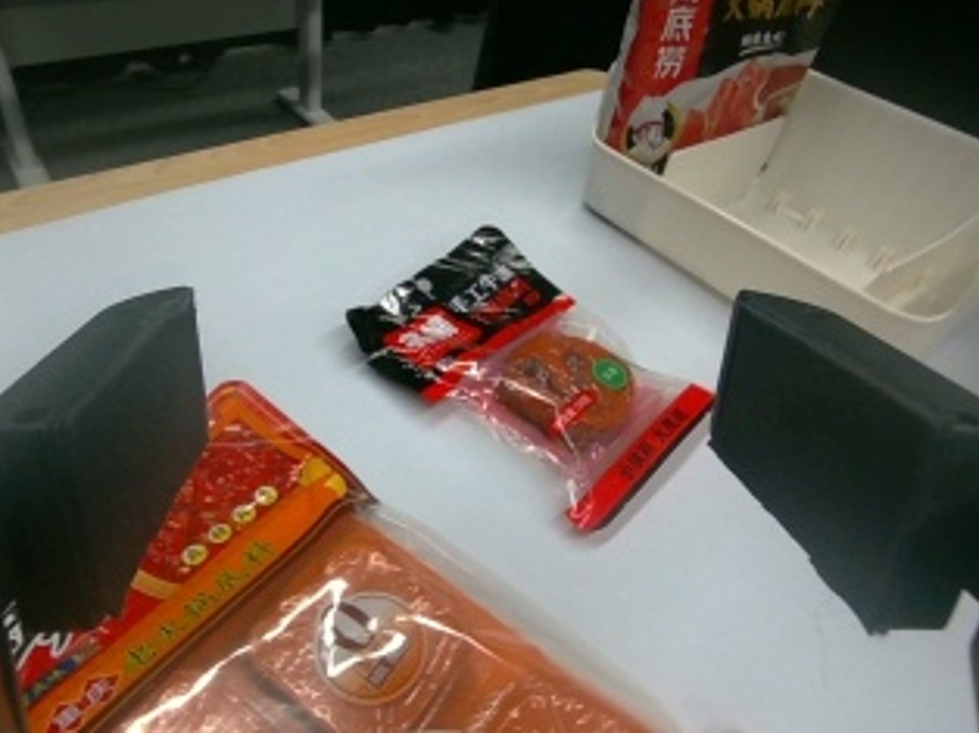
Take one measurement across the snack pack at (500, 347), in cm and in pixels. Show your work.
True size: about 15.3 cm
Edges: (414, 279), (656, 470)
Apparent size = sqrt((656 - 414)^2 + (470 - 279)^2) = 308 px
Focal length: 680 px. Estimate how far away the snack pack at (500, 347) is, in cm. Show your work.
Depth = focal length * true size / apparent size = 680 * 15.3 / 308 = 33.8 cm
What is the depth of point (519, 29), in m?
1.501
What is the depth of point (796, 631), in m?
0.252
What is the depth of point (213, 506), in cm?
25.6
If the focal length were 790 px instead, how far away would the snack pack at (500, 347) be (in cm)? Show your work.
Depth = focal length * true size / apparent size = 790 * 15.3 / 308 = 39.2 cm
